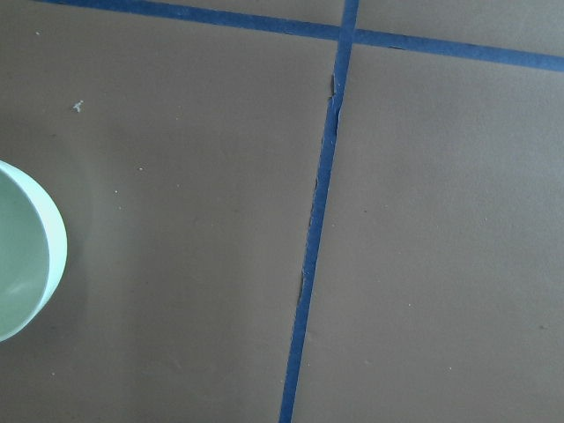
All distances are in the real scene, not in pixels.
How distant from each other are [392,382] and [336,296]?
0.273ft

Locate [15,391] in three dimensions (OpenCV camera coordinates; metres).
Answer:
(-0.225, 0.153, 0.340)

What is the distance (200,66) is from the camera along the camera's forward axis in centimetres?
29.7

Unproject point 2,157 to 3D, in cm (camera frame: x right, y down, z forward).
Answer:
(-21.7, -4.1, 31.4)

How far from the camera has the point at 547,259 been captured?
0.30m

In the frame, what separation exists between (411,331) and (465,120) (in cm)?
16.4

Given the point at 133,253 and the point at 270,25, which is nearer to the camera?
the point at 270,25

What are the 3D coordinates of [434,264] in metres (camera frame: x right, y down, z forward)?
(0.114, 0.041, 0.308)

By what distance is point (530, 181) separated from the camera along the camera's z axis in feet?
0.97

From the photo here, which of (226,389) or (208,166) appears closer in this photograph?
(208,166)

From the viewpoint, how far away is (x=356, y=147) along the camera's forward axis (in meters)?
0.30

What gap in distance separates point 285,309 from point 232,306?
1.67 inches

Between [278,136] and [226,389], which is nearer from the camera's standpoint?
[278,136]

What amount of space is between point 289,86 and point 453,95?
0.384ft

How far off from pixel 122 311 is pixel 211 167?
0.14 metres

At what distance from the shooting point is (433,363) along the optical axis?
319mm

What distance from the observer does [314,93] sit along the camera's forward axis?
296 millimetres

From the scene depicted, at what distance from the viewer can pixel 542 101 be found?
0.29 meters

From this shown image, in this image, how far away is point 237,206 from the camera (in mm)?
310

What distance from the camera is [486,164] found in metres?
0.30

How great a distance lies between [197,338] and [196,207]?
0.347 ft
